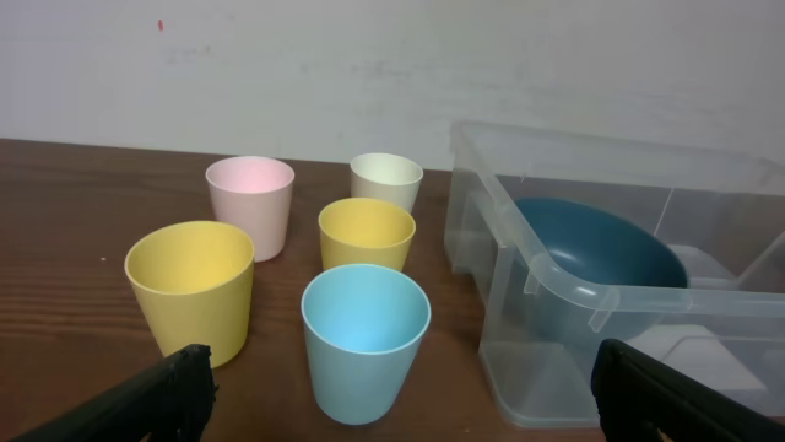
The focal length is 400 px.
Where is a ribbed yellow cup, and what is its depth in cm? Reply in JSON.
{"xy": [189, 263], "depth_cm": 29.2}
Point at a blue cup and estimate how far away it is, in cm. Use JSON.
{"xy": [366, 306], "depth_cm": 27.7}
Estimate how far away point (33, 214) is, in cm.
40.0
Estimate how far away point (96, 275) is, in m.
0.34
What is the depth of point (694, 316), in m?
0.20
